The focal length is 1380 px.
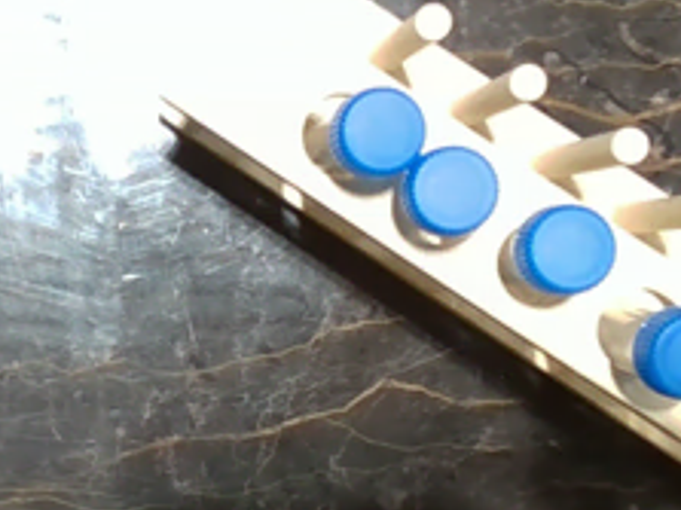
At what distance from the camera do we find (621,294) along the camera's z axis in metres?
0.35

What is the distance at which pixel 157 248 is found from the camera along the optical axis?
420 millimetres

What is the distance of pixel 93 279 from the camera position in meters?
0.42

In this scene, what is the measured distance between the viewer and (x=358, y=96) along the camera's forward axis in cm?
31.6

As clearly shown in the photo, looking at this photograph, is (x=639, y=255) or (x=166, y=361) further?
(x=166, y=361)

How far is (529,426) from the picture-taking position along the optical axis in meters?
0.44

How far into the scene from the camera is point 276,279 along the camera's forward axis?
426 millimetres

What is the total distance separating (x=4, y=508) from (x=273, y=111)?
0.16m

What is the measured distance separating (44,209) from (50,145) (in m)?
0.02

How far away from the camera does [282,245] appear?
0.43 metres

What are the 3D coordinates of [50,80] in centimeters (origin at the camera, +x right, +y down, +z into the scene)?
(-8.8, -5.3, 41.5)

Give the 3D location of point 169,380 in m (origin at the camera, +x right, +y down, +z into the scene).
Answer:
(-0.052, 0.039, 0.421)

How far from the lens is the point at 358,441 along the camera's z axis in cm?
43.0

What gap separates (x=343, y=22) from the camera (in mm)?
422

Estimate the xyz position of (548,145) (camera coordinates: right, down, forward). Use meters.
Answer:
(0.060, -0.032, 0.423)

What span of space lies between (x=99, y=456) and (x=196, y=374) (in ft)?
0.13

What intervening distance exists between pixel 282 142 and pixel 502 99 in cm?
6.2

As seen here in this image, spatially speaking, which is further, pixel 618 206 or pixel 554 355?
pixel 618 206

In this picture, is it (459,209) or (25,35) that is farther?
(25,35)

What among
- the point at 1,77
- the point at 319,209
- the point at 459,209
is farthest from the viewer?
the point at 1,77

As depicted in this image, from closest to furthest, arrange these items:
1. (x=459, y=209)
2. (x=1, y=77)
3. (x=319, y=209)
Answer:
(x=459, y=209)
(x=319, y=209)
(x=1, y=77)

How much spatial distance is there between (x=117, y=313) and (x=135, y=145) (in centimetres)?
5.2

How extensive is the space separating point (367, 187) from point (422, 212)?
0.03 m
